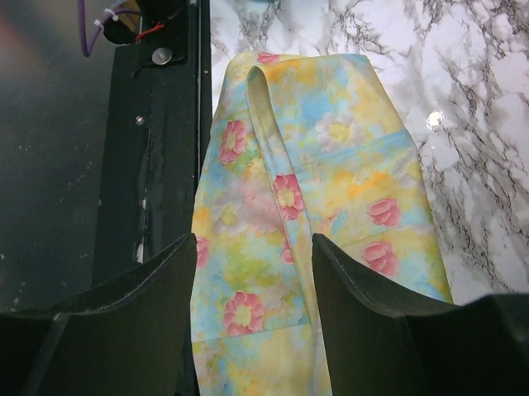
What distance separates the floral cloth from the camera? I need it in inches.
12.8 inches

